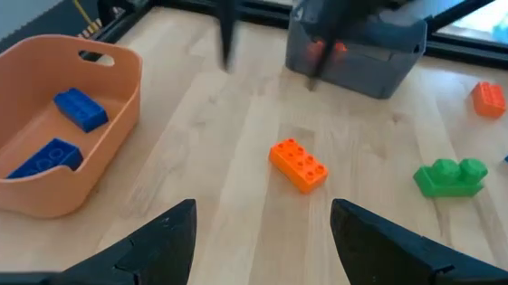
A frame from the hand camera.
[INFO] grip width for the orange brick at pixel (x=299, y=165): 37 millimetres
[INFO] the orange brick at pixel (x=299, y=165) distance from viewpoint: 324 millimetres
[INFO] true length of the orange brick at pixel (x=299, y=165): 69 millimetres
